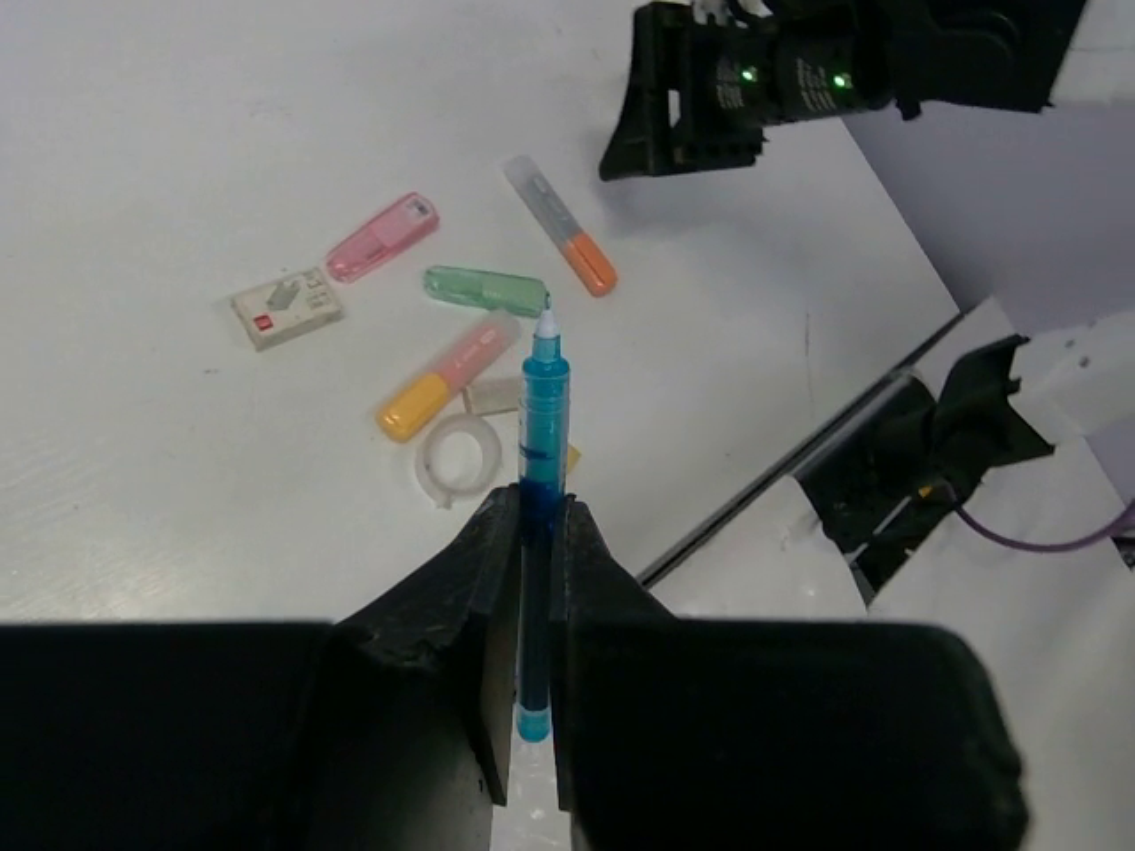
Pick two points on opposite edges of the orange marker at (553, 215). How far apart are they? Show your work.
Real size ~ 12.3 cm
Edges: (511, 159), (610, 291)
Size in pixels = sqrt((610 - 511)**2 + (291 - 159)**2) = 165 px
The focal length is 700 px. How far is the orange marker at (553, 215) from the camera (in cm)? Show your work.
Distance = focal length * real size / size in pixels = 700 * 12.3 / 165 = 52.2 cm
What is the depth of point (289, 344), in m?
0.406
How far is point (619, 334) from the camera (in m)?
0.516
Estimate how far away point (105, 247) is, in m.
0.375
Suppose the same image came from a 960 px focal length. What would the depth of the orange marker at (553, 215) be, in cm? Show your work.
Distance = focal length * real size / size in pixels = 960 * 12.3 / 165 = 71.6 cm
